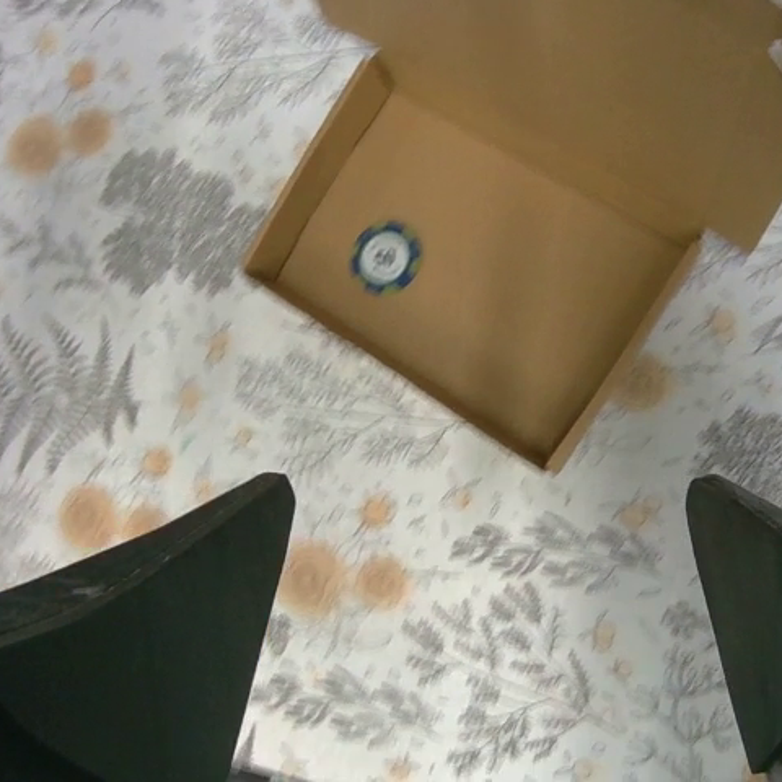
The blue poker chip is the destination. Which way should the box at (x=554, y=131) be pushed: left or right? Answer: Left
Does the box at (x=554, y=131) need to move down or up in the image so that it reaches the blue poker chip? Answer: Down
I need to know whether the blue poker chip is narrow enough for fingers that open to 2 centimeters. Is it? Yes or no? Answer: No
